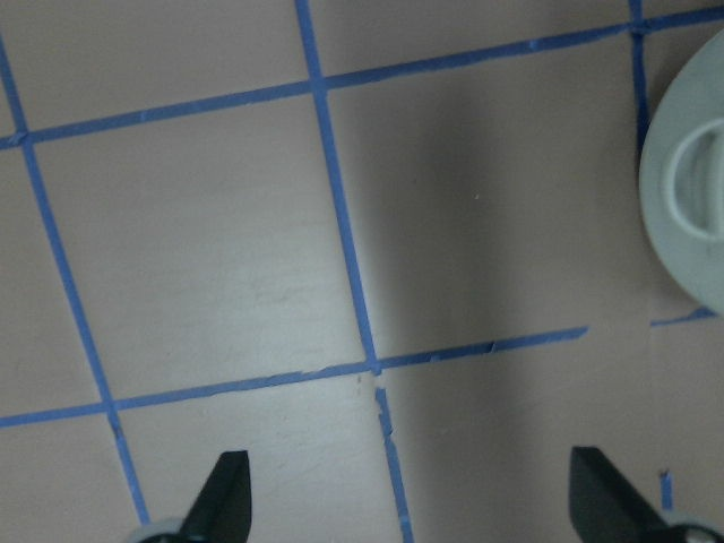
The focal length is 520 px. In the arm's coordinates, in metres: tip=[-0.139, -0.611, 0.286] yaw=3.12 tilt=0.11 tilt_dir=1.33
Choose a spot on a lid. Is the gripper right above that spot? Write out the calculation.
Lid: pixel (682, 158)
Spot straight below the gripper: (388, 269)
Error right in the image ≈ 0.210 m
Error up in the image ≈ 0.091 m
Image right, in the arm's axes = (cos(yaw), sin(yaw)) = (cos(3.12), sin(3.12)) = (-1.000, 0.022)
Image up, in the arm's axes = (-sin(yaw), cos(yaw)) = (-0.022, -1.000)
Move = error right × image right + error up × image up = 0.210 × (-1.000, 0.022) + 0.091 × (-0.022, -1.000) = (-0.212, -0.086) m
Target = tip + move = (-0.139, -0.611) + (-0.212, -0.086) = (-0.351, -0.697) m
Length of the move = √((-0.212)² + (-0.086)²) = 0.229 m
Lined up (within 0.02 m)? 0.229 ≥ 0.02, so no
